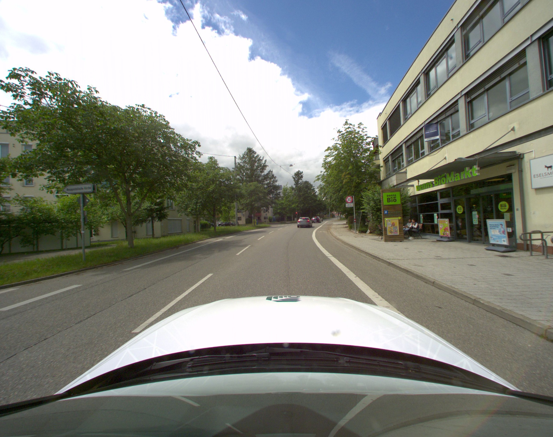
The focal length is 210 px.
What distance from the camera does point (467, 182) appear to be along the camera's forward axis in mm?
9856

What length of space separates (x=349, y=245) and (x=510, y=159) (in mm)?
6887

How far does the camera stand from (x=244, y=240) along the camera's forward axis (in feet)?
49.4

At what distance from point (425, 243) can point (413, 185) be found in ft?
19.1

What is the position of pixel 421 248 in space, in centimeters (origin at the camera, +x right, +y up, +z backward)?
(607, -134, -887)

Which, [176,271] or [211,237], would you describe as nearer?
[176,271]

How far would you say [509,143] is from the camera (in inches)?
255

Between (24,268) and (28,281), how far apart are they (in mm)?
2013

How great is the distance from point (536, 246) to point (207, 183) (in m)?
23.6

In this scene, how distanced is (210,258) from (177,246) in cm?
656

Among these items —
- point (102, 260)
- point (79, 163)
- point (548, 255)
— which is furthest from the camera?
point (79, 163)

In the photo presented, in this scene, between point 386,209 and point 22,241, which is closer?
point 386,209

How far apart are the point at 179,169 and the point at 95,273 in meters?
8.25

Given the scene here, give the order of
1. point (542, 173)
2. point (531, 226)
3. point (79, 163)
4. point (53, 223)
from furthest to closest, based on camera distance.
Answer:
point (53, 223), point (79, 163), point (531, 226), point (542, 173)

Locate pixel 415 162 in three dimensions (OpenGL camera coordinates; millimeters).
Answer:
(9317, 3704, -14269)

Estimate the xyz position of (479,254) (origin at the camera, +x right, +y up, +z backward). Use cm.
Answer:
(705, -130, -734)

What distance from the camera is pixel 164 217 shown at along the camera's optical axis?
22704 millimetres

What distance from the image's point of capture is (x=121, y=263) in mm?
8618

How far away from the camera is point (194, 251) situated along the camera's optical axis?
36.0 ft

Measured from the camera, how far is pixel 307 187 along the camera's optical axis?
71049 mm

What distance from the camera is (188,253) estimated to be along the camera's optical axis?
1026 cm

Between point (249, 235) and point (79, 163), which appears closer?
point (79, 163)

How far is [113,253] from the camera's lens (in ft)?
33.0
